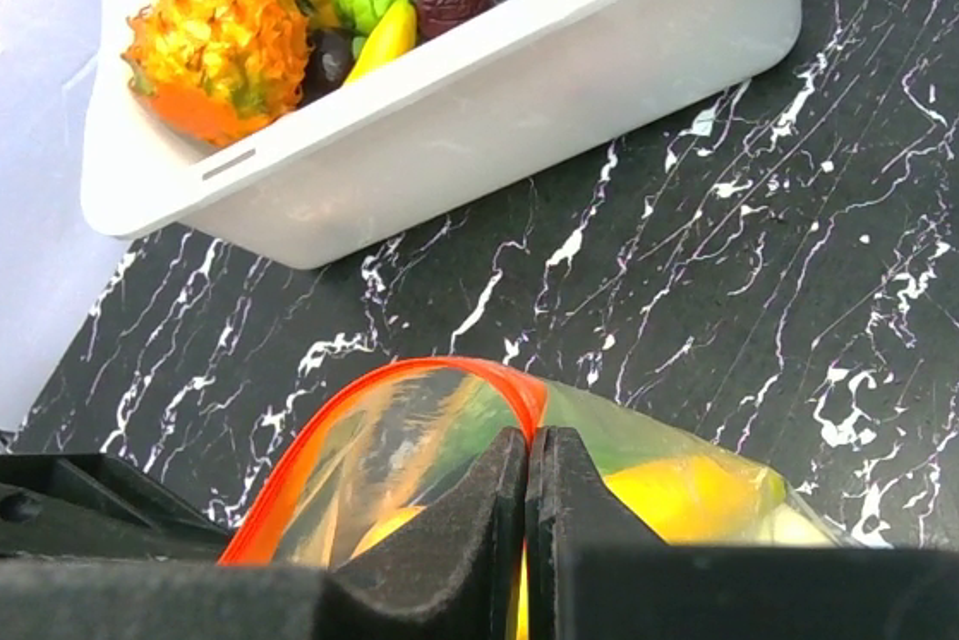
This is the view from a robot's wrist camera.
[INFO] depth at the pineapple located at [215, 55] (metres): 0.41
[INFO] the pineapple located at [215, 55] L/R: left
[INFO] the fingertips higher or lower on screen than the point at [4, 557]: higher
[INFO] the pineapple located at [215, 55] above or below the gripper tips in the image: above
